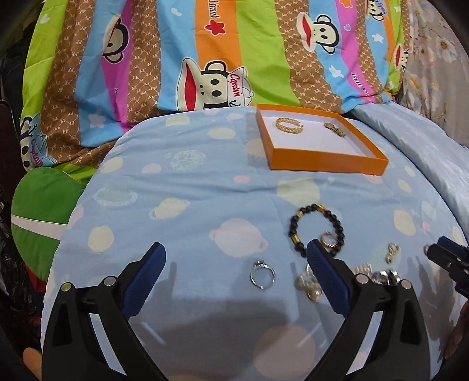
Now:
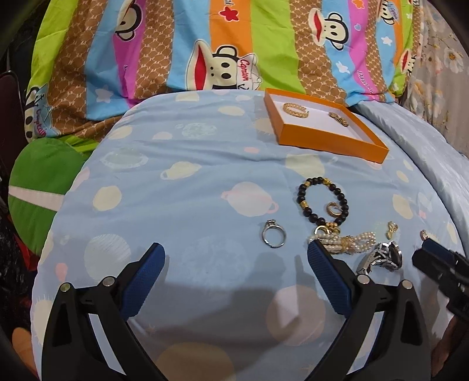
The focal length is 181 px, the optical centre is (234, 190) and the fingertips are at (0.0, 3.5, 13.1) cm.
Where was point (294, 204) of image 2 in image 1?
[285, 238]
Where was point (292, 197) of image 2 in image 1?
[283, 232]
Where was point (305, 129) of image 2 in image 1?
[297, 151]
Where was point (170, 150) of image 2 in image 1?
[159, 185]
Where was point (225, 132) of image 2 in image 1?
[214, 159]
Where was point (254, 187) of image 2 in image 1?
[243, 223]
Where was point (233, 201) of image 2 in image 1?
[221, 241]
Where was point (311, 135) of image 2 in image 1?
[304, 156]
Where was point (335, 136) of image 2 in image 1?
[331, 154]
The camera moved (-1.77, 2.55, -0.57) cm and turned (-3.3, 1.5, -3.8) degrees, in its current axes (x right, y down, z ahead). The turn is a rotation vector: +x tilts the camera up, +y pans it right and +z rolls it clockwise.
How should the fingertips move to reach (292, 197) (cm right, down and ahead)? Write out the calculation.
In image 1: (283, 232)
Lens distortion: small
With the camera's turn undone = (283, 232) rotated by (3.3, -1.5, 3.8) degrees = (275, 224)
Shift in y = 224 - 197 = 27 px
Pixels from centre = 224 - 190 = 34 px
Depth = (focal length * move down - pixels from centre * move ahead) / shift = (181 * 2.55 - 34 * (-0.57)) / 27 = (461.55 - (-19.38)) / 27 = 480.93 / 27 = 17.8 cm
Right of the camera ≈ 5.9 cm
Down from the camera ≈ 0.8 cm
From the fingertips = (right, down, depth) - fingertips = (5.9, 0.8, 17.8) - (0.0, 3.5, 13.1) = (5.9, -2.7, 4.7) cm
Between the fingers? no
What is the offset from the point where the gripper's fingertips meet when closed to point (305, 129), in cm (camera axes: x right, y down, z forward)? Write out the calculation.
In image 1: (297, 151)
Lens distortion: too large to triangulate
Depth by eye ≈ 21.5 cm
Right of the camera ≈ 9.3 cm
Down from the camera ≈ -8.0 cm
From the fingertips = (right, down, depth) - fingertips = (9.3, -8.0, 21.5) - (0.0, 3.5, 13.1) = (9.3, -11.5, 8.4) cm
Between the fingers? no
